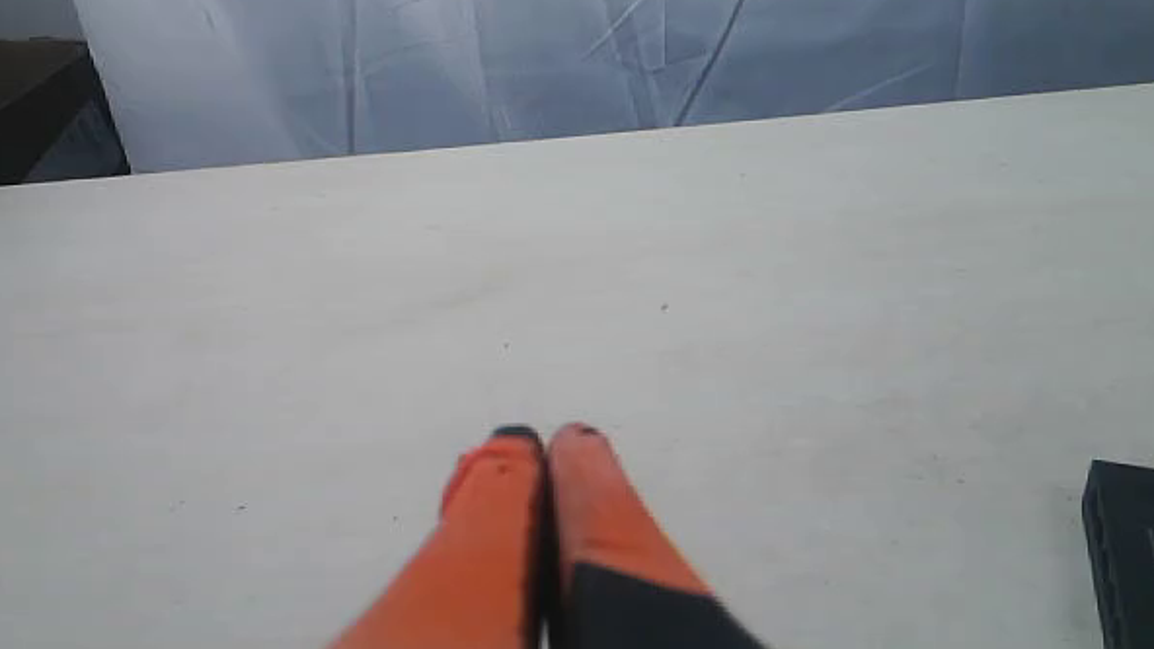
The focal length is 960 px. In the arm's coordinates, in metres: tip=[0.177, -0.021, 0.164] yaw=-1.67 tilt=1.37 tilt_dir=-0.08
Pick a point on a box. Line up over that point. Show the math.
Box: pixel (1133, 581)
Where the gripper would land: below the image
Offset right in the image ≈ 0.171 m
Offset up in the image ≈ 0.115 m
Image right, in the arm's axes = (cos(yaw), sin(yaw)) = (cos(-1.67), sin(-1.67)) = (-0.099, -0.995)
Image up, in the arm's axes = (-sin(yaw), cos(yaw)) = (0.995, -0.099)
Move = offset right × image right + offset up × image up = 0.171 × (-0.099, -0.995) + 0.115 × (0.995, -0.099) = (0.097, -0.182) m
Target = tip + move = (0.177, -0.021) + (0.097, -0.182) = (0.274, -0.203) m
Length of the move = √(0.097² + (-0.182)²) = 0.206 m
Already lined up (within 0.02 m)? 0.206 ≥ 0.02, so no
